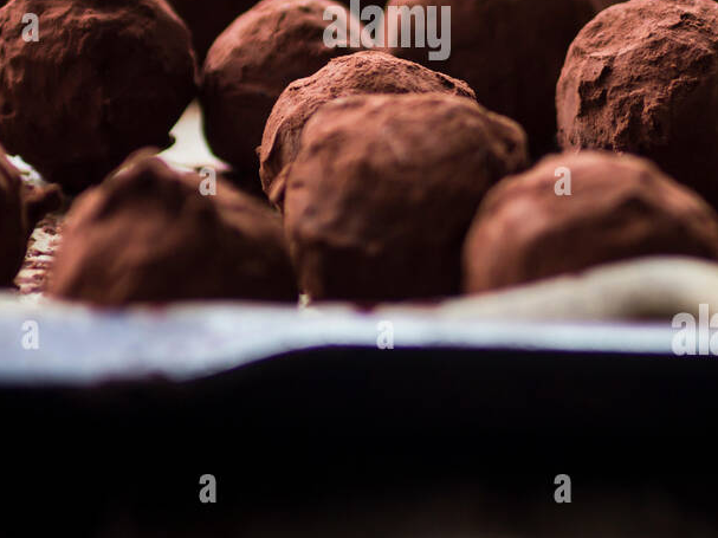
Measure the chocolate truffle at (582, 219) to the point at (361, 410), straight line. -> Estimated: 3.6 centimeters.
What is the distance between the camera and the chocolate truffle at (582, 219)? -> 26.8 centimeters, roughly.
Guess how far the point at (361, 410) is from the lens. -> Roughly 26.1 centimeters.
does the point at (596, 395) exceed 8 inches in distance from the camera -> yes
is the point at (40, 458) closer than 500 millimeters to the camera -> yes
